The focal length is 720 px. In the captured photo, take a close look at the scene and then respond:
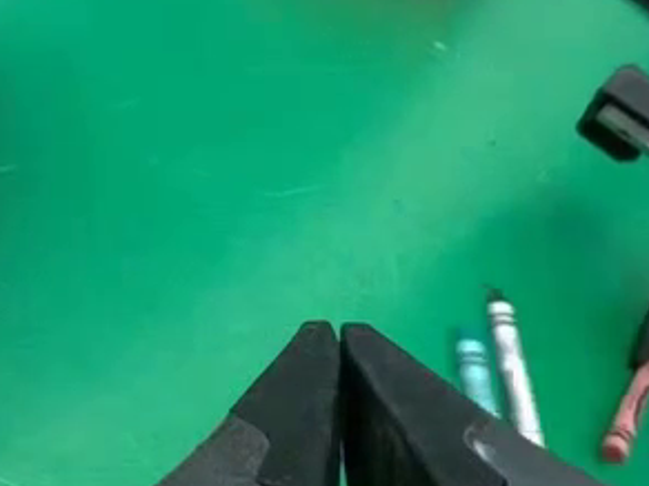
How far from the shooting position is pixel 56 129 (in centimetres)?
26.4

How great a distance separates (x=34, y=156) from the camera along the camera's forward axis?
250 mm

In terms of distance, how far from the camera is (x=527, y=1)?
1.893ft

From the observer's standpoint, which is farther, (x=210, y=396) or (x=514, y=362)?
(x=514, y=362)

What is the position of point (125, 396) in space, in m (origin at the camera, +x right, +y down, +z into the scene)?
(-0.058, 0.045, 0.206)

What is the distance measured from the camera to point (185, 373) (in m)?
0.220

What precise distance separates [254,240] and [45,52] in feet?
0.398

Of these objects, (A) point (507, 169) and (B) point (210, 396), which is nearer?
(B) point (210, 396)

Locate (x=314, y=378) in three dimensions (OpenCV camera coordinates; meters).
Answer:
(-0.001, 0.016, 0.085)

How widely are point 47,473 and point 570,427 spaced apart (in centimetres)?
18.9

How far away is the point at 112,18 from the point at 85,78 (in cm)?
5.2

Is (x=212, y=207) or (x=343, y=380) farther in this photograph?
(x=212, y=207)

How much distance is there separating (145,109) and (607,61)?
399 millimetres

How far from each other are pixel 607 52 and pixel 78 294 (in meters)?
0.485

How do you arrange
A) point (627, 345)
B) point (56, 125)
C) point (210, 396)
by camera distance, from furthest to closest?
point (627, 345)
point (56, 125)
point (210, 396)

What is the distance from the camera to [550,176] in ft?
1.313

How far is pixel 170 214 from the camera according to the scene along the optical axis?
26.1 cm

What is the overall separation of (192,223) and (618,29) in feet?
1.625

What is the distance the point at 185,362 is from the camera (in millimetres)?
223

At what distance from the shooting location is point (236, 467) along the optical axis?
64 millimetres

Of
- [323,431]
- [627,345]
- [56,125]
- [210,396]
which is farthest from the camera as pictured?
[627,345]

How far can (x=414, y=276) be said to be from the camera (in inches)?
11.68

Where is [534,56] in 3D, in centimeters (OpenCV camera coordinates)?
(14.3, -12.9, 50.4)
